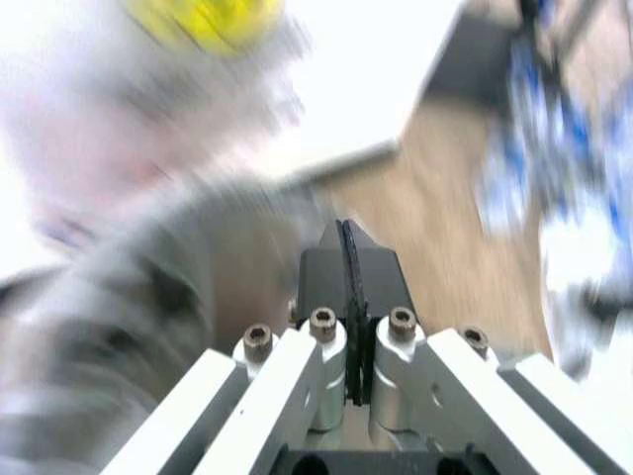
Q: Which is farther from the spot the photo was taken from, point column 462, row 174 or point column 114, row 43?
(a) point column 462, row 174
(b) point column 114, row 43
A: (a) point column 462, row 174
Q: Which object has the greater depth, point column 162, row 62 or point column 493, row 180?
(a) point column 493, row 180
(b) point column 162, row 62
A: (a) point column 493, row 180
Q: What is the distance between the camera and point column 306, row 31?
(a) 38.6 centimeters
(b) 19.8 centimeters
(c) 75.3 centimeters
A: (a) 38.6 centimeters
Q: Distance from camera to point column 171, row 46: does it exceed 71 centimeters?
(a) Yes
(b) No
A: (b) No
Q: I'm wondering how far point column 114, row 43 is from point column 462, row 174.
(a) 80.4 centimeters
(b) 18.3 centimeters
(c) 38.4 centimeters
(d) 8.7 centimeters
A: (a) 80.4 centimeters
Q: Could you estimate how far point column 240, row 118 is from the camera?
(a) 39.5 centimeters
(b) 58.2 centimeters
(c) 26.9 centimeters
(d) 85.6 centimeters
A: (a) 39.5 centimeters
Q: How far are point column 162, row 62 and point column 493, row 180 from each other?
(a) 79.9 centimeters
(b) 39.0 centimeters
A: (a) 79.9 centimeters
